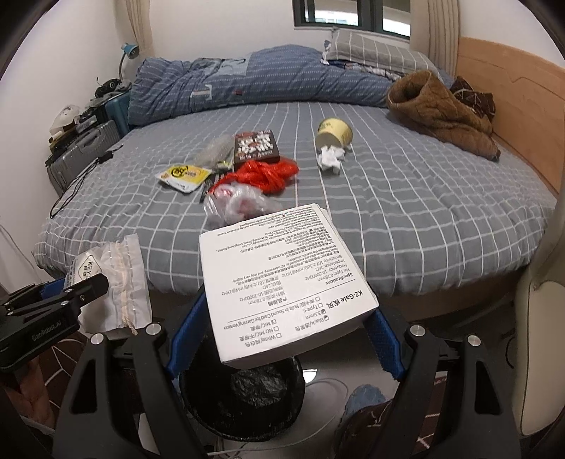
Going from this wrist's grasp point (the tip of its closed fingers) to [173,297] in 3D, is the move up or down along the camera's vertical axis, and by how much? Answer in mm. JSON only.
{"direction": "down", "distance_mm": 95}

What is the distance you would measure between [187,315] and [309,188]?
1.093 ft

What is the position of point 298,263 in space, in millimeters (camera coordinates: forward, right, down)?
(98, 5, 15)

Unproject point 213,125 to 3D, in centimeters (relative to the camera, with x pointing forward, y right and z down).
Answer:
(75.0, -29.0, -41.1)

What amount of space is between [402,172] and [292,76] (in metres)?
0.745

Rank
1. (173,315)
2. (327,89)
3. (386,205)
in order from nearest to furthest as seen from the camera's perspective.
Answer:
(173,315) → (386,205) → (327,89)

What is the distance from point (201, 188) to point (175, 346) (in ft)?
1.313

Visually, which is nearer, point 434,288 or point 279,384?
point 434,288

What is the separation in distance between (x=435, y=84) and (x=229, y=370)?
1.188 meters

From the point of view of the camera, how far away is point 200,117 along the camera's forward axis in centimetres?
89.4

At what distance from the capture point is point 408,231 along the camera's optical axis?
0.303 m

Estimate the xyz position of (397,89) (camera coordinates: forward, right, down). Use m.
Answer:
(0.637, 0.426, -0.545)

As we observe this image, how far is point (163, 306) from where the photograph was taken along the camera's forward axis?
40.9 cm

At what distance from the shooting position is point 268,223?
0.114m

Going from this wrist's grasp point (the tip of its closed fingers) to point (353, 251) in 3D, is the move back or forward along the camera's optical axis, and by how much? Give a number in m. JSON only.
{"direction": "forward", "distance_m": 0.163}

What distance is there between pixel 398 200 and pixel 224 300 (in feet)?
1.200

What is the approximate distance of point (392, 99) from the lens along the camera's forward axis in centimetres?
67.5

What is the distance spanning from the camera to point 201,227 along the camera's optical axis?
0.324 metres

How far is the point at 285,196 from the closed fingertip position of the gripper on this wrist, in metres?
0.256

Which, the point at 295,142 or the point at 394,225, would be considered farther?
the point at 295,142

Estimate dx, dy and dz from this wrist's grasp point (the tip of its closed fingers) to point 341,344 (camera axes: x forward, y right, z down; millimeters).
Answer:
(527, 182, 353)

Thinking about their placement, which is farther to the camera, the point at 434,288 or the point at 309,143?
the point at 309,143

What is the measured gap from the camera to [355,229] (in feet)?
1.012

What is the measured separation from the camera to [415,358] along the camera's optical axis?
5.4 cm

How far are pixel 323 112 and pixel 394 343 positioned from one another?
36.07 inches

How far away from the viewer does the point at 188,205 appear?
0.373m

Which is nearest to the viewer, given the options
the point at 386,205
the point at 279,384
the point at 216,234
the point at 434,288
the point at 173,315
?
the point at 173,315
